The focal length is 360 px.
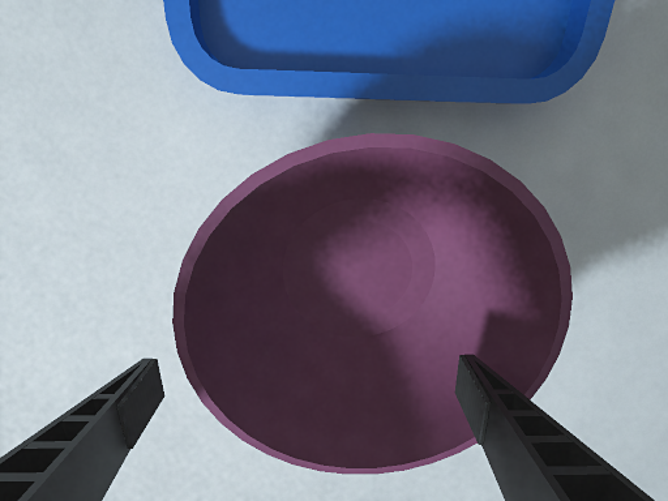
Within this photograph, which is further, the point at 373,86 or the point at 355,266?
the point at 355,266

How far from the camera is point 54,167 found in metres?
0.13

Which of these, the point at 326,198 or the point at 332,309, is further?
the point at 332,309

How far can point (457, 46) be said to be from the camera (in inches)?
4.49

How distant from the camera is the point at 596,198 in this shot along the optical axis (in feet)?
0.45

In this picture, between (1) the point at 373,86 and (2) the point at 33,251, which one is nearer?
(1) the point at 373,86

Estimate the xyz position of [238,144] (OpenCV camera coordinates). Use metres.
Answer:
(-0.033, -0.037, 0.126)

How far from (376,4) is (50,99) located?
109 mm

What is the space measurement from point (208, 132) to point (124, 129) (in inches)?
1.11

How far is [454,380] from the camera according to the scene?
0.13 meters

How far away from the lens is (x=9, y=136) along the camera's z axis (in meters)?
0.12

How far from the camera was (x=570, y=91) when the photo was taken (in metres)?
0.12

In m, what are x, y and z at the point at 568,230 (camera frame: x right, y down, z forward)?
(0.092, -0.008, 0.142)

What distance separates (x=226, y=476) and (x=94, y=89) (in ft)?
0.61

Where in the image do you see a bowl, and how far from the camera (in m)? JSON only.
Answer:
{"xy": [368, 300], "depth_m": 0.147}

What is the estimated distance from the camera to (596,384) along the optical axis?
0.17 meters

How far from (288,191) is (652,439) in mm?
229

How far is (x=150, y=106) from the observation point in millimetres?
120
